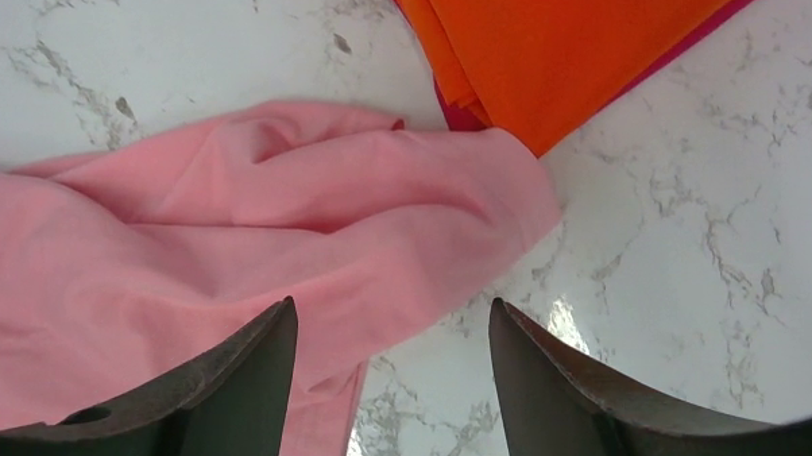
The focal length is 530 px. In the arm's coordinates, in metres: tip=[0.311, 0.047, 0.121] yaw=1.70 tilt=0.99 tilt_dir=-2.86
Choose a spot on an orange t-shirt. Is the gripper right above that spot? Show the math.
Orange t-shirt: pixel (537, 15)
Where the gripper would land: (436, 310)
Gap right in the picture ≈ 0.046 m
Gap up in the picture ≈ 0.114 m
Picture right, in the arm's axes = (cos(yaw), sin(yaw)) = (cos(1.70), sin(1.70)) = (-0.129, 0.992)
Picture up, in the arm's axes = (-sin(yaw), cos(yaw)) = (-0.992, -0.129)
Move = gap right · picture right + gap up · picture up = 0.046 · (-0.129, 0.992) + 0.114 · (-0.992, -0.129) = (-0.119, 0.031) m
Goal = tip + move = (0.311, 0.047) + (-0.119, 0.031) = (0.192, 0.078) m
Distance to move = √((-0.119)² + 0.031²) = 0.123 m
Lined up (within 0.02 m)? 0.123 ≥ 0.02, so no
